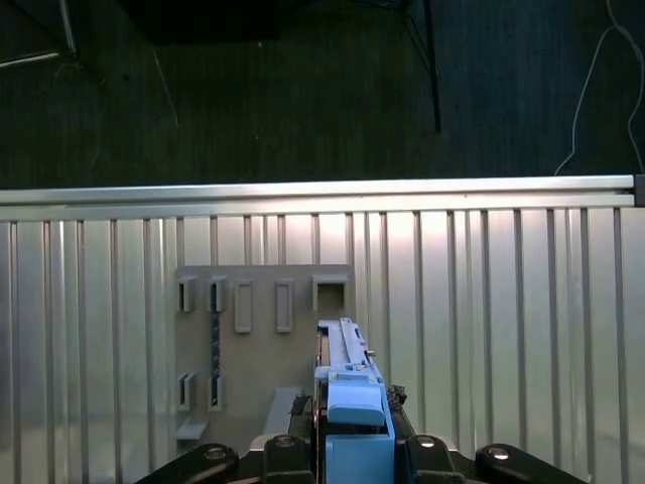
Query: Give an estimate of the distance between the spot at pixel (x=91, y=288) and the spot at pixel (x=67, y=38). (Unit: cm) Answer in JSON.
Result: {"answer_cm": 111}
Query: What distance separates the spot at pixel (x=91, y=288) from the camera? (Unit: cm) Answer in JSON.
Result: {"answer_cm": 46}
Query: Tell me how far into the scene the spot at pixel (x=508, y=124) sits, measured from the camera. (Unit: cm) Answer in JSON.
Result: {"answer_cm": 129}
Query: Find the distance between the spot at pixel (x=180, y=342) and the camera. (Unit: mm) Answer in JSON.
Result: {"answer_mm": 456}
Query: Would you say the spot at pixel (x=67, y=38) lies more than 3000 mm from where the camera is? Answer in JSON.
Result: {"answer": false}
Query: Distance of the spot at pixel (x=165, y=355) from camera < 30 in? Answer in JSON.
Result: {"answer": true}
